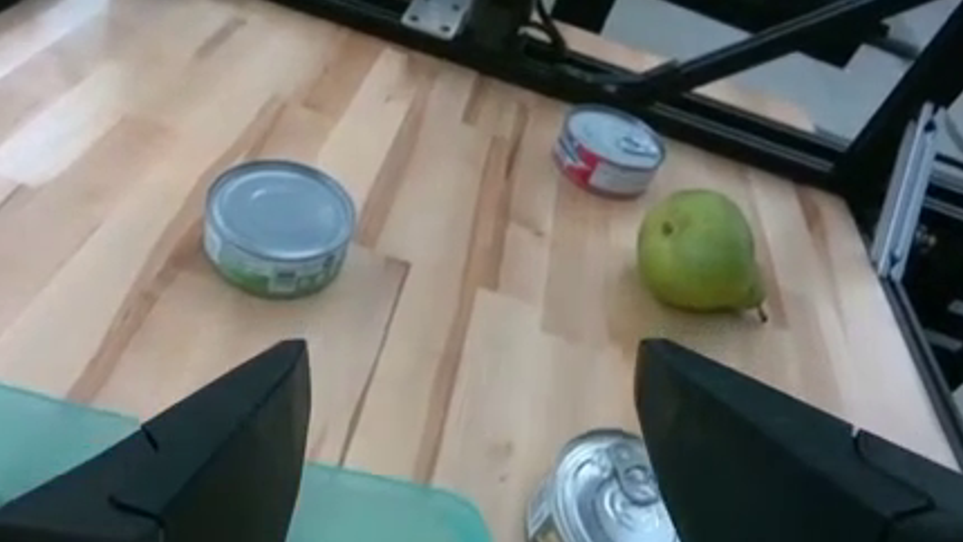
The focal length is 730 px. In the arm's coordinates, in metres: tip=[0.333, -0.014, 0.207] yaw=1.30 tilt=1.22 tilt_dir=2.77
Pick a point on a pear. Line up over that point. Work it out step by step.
Pear: pixel (697, 251)
Spot straight below the gripper: below the image
Error right in the image ≈ 0.218 m
Error up in the image ≈ 0.270 m
Image right, in the arm's axes = (cos(yaw), sin(yaw)) = (cos(1.30), sin(1.30)) = (0.267, 0.964)
Image up, in the arm's axes = (-sin(yaw), cos(yaw)) = (-0.964, 0.267)
Move = error right · image right + error up · image up = 0.218 · (0.267, 0.964) + 0.270 · (-0.964, 0.267) = (-0.202, 0.282) m
New position = tip + move = (0.333, -0.014) + (-0.202, 0.282) = (0.131, 0.268) m
Length of the move = √((-0.202)² + 0.282²) = 0.347 m
Lined up before moving (within 0.02 m)? 0.347 ≥ 0.02, so no
